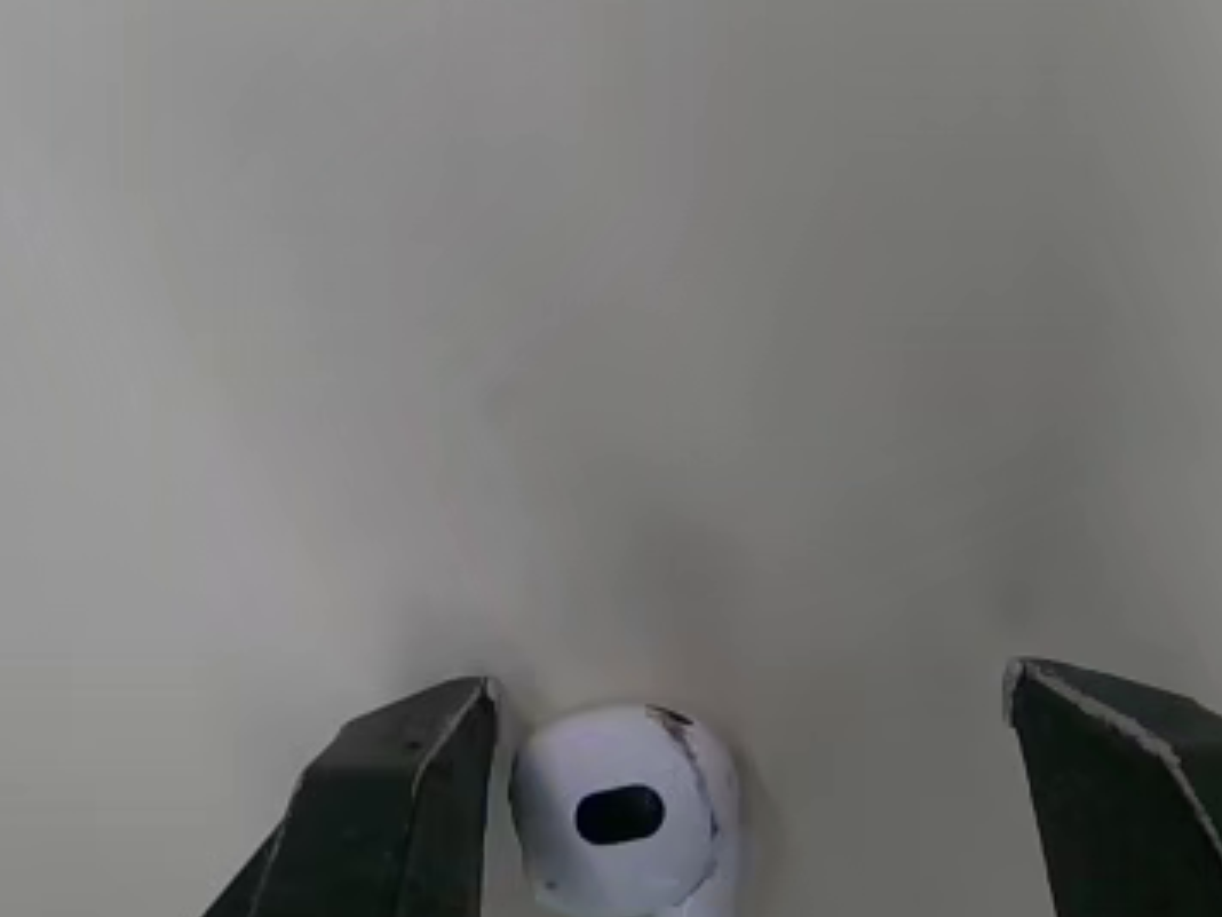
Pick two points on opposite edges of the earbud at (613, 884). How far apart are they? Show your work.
True size: about 1.6 cm
Edges: (533, 884), (736, 884)
Size in the image = 736 - 533 = 203 px
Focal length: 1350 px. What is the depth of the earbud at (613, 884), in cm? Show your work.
Distance from the camera = focal length * true size / size in the image = 1350 * 1.6 / 203 = 10.6 cm
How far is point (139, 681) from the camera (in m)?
0.10
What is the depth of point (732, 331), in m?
0.10
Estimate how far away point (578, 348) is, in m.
0.10
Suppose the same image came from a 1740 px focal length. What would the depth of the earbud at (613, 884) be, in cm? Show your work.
Distance from the camera = focal length * true size / size in the image = 1740 * 1.6 / 203 = 13.7 cm
